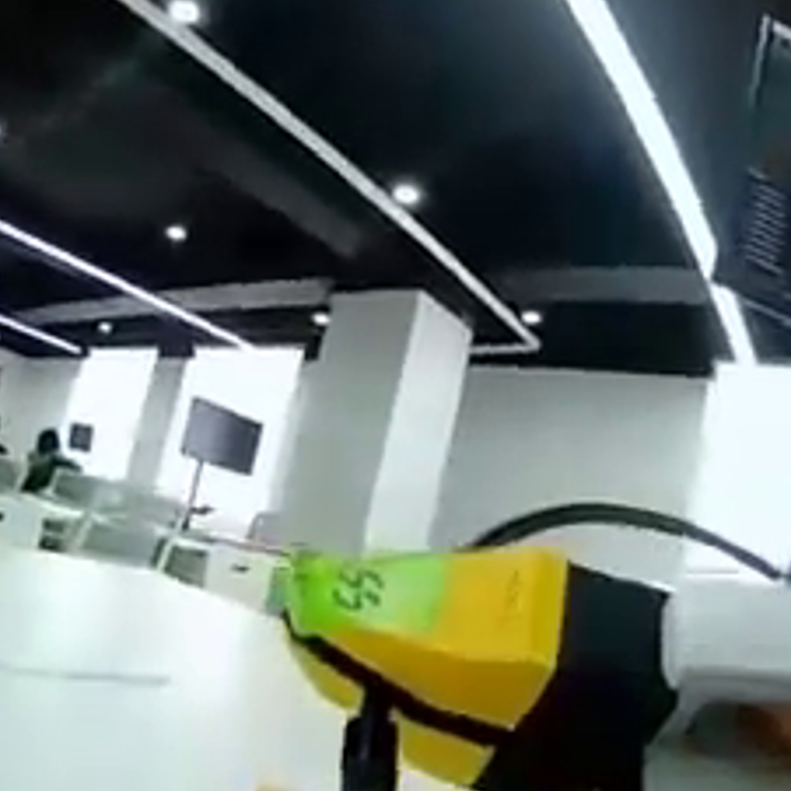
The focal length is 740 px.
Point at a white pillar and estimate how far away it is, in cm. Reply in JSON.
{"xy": [379, 397], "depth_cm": 450.8}
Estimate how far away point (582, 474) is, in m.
5.211
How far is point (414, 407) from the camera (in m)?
4.568
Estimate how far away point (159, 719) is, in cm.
37.9
